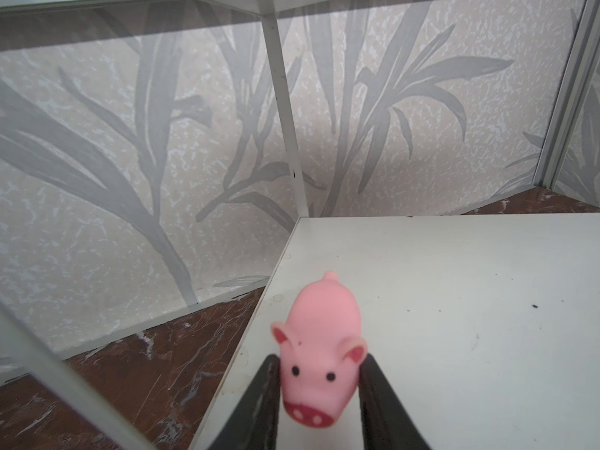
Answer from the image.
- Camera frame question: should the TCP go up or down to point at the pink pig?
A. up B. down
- A
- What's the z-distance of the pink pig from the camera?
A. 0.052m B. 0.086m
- B
